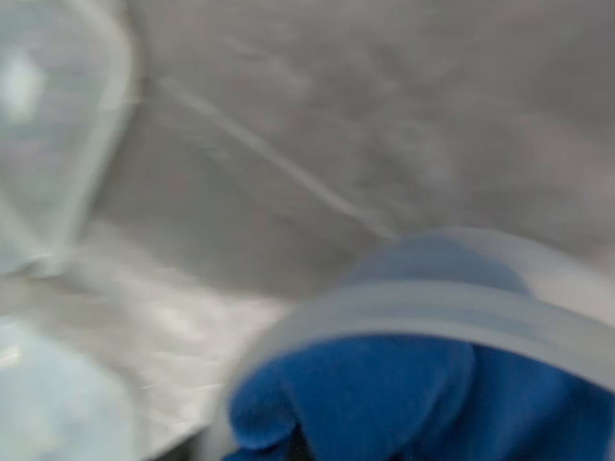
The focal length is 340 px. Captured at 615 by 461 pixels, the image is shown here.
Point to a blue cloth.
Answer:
[382, 399]

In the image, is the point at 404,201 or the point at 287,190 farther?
the point at 287,190

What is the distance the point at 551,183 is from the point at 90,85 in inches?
9.59

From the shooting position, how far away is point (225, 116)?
0.562ft

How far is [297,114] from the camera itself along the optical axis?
154mm

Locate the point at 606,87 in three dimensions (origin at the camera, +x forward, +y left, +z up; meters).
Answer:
(0.104, -0.100, 0.045)

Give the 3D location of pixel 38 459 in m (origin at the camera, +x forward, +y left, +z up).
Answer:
(0.358, 0.249, -0.196)

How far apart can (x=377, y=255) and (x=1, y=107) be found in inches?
11.03

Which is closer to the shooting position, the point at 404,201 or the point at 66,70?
the point at 404,201

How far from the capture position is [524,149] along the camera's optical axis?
0.120 meters

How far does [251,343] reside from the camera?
0.202 metres

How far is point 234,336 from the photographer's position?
0.686 feet

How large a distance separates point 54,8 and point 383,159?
215 mm

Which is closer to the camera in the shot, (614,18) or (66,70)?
(614,18)

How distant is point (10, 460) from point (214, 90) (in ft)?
1.415

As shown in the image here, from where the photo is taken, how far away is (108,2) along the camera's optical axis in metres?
0.184

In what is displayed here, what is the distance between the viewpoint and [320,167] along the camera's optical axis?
0.156 m

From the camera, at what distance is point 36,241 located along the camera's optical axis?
27.1 cm
